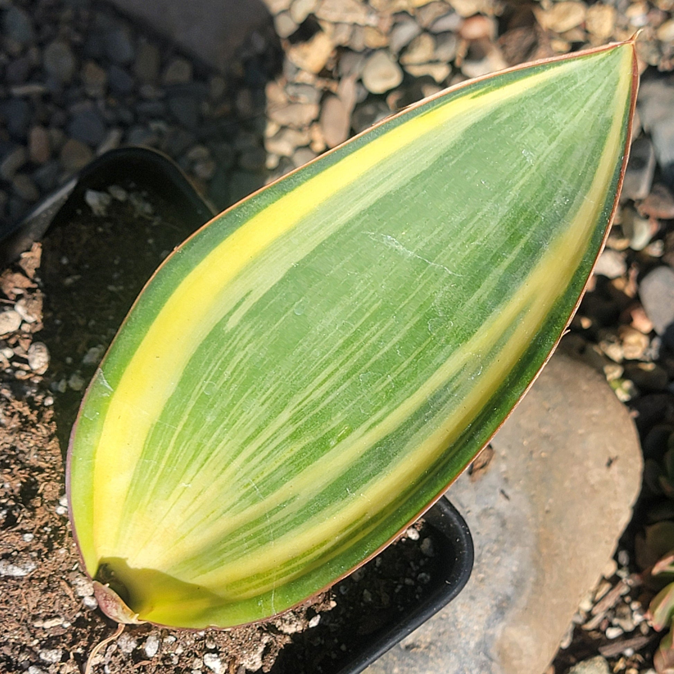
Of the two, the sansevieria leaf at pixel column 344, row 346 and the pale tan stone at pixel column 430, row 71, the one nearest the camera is the sansevieria leaf.
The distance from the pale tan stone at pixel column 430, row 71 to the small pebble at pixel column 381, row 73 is 2.0 cm.
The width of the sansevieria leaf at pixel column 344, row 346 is 7.8 cm.
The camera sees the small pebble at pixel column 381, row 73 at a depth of 35.5 cm.
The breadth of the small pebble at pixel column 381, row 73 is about 1.5 cm.
